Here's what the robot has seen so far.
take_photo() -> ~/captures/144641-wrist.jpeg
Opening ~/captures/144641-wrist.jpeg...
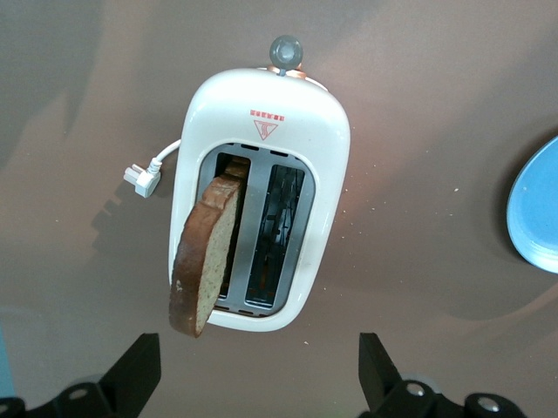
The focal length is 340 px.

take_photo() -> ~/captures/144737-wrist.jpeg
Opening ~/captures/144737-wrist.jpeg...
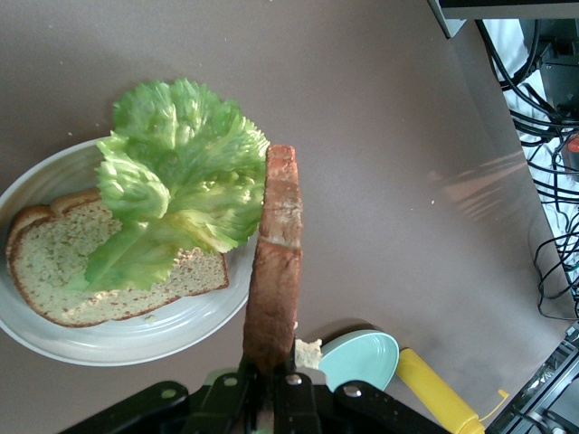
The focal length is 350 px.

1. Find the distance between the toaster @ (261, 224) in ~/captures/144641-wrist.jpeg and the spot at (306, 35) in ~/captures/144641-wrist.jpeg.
22.2 cm
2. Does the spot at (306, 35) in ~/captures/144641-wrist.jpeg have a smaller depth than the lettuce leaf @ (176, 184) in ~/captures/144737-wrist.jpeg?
No
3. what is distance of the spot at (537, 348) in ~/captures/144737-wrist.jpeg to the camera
106.8 cm
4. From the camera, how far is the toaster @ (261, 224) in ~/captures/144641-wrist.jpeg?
27.4 cm
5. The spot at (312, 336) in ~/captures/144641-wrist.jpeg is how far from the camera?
50.9 cm
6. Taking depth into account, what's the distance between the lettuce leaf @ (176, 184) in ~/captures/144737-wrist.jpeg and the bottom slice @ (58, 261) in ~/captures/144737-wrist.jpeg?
9.8 cm
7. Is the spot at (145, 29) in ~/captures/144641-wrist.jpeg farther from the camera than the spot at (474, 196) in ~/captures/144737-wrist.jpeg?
No
